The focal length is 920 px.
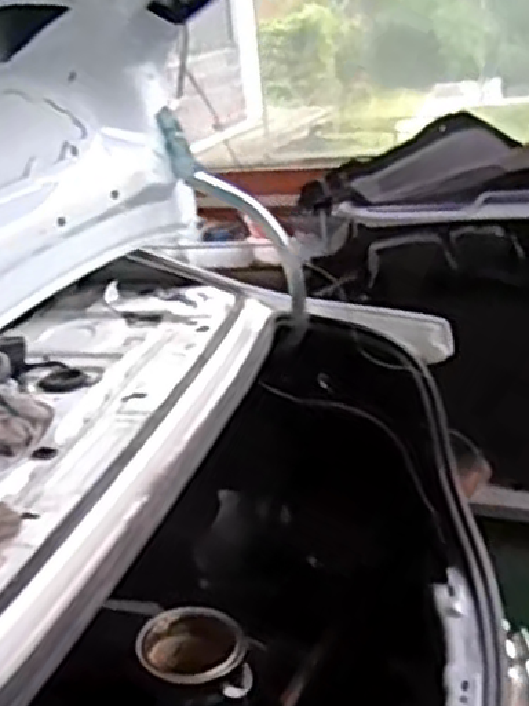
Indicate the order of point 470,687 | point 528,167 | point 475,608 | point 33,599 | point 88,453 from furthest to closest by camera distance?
point 528,167 → point 475,608 → point 470,687 → point 88,453 → point 33,599

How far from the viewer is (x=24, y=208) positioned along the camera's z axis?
1.11 m

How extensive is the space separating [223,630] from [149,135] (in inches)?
30.81

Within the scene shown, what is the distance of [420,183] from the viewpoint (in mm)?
2700

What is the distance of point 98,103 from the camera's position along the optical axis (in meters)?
1.28

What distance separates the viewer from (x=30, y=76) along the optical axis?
3.758 ft

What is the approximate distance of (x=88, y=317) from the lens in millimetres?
1482

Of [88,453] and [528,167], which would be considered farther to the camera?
[528,167]

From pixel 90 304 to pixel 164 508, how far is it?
65.6cm

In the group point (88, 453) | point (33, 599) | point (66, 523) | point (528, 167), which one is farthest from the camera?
point (528, 167)

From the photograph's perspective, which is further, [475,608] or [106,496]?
[475,608]

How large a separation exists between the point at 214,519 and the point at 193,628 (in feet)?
0.99

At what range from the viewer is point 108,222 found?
1.30 meters

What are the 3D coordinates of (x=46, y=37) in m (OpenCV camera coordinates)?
(-0.267, -0.384, 1.114)

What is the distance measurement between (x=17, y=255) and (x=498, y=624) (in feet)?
2.64

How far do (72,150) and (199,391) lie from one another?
0.37m

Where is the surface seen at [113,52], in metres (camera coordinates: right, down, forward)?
(-0.211, -0.416, 1.280)

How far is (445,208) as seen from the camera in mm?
2624

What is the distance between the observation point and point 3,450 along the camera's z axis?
3.595 ft

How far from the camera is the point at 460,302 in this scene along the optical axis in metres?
2.60

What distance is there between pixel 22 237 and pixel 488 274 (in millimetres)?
1743

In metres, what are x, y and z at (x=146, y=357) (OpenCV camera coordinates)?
(-0.172, 0.006, 1.327)
